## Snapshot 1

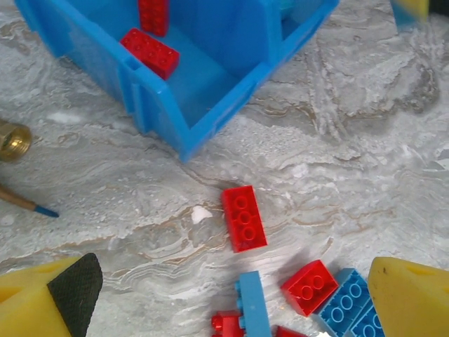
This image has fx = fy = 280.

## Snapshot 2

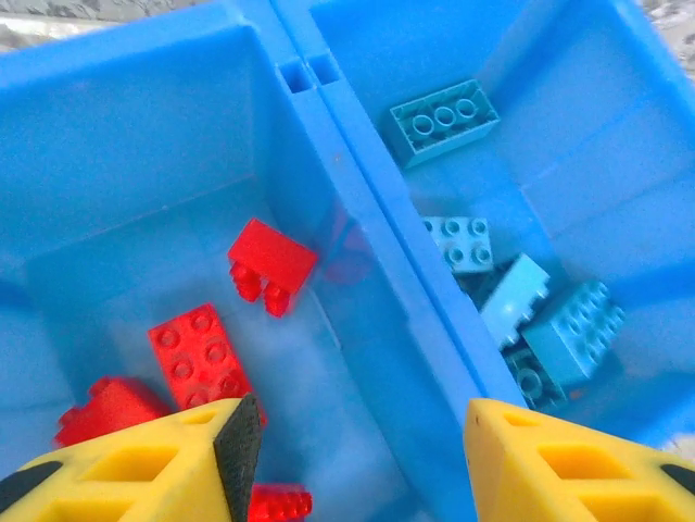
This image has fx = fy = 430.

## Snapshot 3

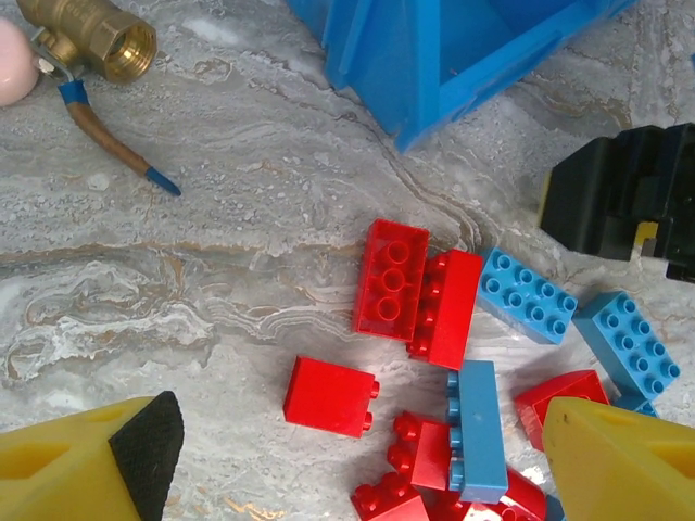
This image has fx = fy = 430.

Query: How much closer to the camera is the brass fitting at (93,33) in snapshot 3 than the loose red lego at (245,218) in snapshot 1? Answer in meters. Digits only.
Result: 0.072
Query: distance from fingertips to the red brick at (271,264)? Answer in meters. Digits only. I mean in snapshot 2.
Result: 0.092
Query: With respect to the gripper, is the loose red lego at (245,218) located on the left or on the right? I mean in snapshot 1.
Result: right
